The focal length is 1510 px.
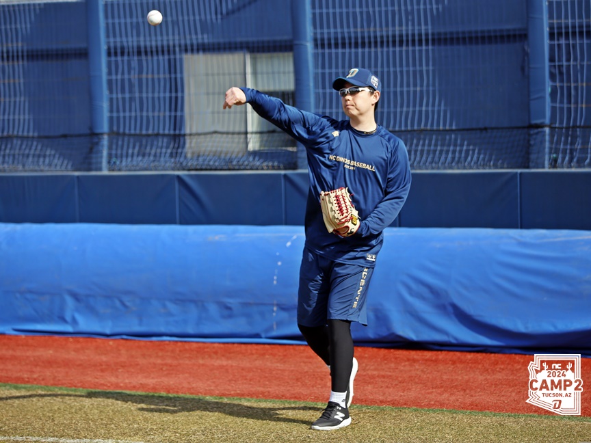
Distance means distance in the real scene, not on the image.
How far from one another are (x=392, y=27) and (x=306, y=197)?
2.25 metres

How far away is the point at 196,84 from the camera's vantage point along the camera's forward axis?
65.0 feet

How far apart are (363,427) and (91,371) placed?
4.27 metres

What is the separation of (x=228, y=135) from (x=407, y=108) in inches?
90.4

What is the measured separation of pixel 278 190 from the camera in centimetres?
1789

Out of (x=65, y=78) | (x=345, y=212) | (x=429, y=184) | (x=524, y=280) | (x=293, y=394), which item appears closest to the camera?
(x=345, y=212)

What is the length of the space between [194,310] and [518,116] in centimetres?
501

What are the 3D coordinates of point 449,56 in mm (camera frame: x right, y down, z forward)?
(1801, -1937, 17685)

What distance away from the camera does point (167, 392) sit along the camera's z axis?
436 inches

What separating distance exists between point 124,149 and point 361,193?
10.7m

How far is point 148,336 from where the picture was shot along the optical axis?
14.8 meters

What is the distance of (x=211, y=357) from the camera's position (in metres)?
13.4

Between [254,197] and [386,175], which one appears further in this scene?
[254,197]

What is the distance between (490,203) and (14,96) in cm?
700

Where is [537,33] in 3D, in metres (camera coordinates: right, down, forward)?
(2.65, -2.06, 16.52)

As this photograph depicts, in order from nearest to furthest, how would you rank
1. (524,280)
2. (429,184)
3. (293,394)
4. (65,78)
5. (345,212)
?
(345,212) < (293,394) < (524,280) < (429,184) < (65,78)

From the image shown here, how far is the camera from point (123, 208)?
18875 mm

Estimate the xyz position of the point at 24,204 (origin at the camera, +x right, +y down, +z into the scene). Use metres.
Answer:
(-3.52, -0.22, 19.57)

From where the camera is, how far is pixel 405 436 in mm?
8356

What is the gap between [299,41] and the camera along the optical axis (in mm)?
17813

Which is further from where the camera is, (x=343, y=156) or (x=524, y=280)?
(x=524, y=280)

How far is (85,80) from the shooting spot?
2015 cm

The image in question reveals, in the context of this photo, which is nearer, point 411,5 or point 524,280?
point 524,280
